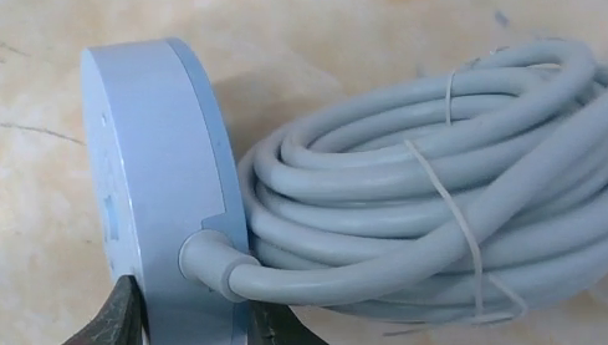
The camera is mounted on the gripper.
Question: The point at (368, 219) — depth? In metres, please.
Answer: 0.126 m.

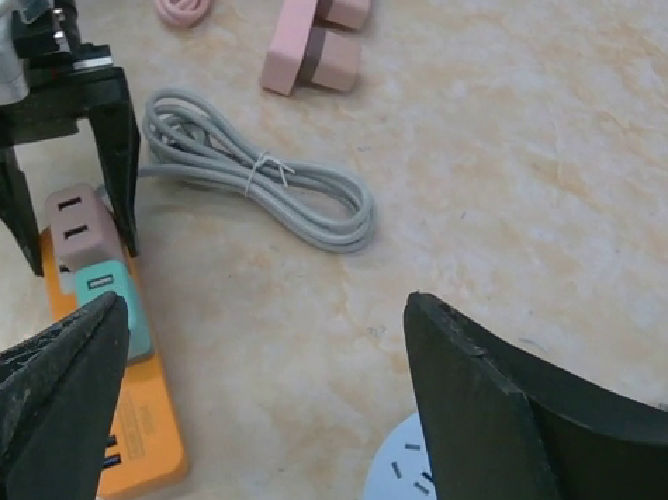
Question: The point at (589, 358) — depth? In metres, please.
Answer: 0.396 m.

